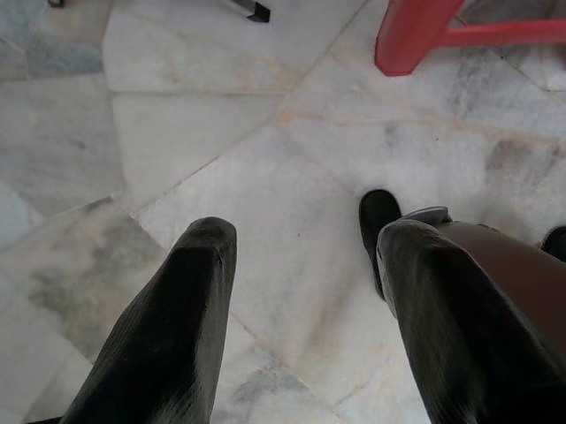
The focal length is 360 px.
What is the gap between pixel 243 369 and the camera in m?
0.70

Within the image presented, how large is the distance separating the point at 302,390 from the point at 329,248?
10.98 inches

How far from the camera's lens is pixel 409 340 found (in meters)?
0.08

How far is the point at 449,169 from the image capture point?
24.60 inches

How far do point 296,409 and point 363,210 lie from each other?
40.3 cm

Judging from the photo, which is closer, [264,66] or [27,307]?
[264,66]

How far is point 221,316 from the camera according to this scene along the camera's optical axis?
80mm

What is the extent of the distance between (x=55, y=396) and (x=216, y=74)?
773mm

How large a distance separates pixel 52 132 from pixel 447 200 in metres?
0.77

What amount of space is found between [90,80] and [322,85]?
449 millimetres

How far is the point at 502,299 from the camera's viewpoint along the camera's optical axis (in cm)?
6.4

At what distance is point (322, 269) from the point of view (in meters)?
0.66

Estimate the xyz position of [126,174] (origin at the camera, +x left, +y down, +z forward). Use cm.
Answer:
(31.4, -7.6, 70.1)

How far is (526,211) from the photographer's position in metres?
0.61

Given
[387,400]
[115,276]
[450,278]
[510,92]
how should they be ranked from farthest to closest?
1. [115,276]
2. [387,400]
3. [510,92]
4. [450,278]

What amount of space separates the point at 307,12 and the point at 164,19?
10.44 inches

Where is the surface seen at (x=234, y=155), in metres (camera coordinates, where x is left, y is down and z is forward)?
(0.097, -0.106, 0.666)

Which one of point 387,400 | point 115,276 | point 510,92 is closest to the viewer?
point 510,92

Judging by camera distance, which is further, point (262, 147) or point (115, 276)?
point (115, 276)

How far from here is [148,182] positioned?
0.69 metres

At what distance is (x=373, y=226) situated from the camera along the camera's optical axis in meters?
0.61

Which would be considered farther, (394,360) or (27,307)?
(27,307)

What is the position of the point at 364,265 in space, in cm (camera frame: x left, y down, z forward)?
(-13.8, 9.3, 64.7)
